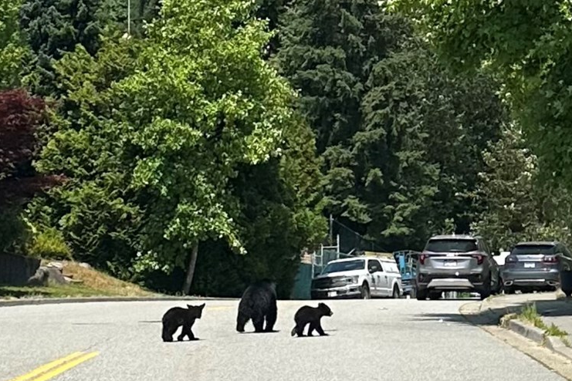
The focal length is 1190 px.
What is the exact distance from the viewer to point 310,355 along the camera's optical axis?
15.5 meters

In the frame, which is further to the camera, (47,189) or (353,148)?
(353,148)

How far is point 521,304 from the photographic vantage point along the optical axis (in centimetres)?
2630

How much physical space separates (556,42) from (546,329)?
4.41 metres

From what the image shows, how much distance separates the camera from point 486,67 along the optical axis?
73.8ft

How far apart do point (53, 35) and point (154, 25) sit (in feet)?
62.4

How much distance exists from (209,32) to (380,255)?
85.5ft

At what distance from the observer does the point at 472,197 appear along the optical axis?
6960 cm

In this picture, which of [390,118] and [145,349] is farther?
[390,118]

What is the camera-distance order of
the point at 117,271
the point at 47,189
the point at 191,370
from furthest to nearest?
1. the point at 117,271
2. the point at 47,189
3. the point at 191,370

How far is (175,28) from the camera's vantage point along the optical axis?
45.0m

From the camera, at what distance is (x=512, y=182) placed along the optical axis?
5924cm

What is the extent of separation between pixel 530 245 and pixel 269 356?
74.2ft

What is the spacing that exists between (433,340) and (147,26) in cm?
3093

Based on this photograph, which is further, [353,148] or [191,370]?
[353,148]

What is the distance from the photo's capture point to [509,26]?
19070mm

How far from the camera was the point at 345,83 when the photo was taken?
70.3 metres

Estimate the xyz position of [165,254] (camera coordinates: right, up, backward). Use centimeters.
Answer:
(-470, -252, -4639)

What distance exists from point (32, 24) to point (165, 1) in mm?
21125

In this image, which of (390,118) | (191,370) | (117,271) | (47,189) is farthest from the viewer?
(390,118)

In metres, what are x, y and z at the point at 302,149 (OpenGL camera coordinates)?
(0.84, 2.15, -62.03)

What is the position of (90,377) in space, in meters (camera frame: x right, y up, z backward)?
(-2.19, -2.10, -13.32)

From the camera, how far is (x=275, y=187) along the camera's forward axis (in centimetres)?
5009
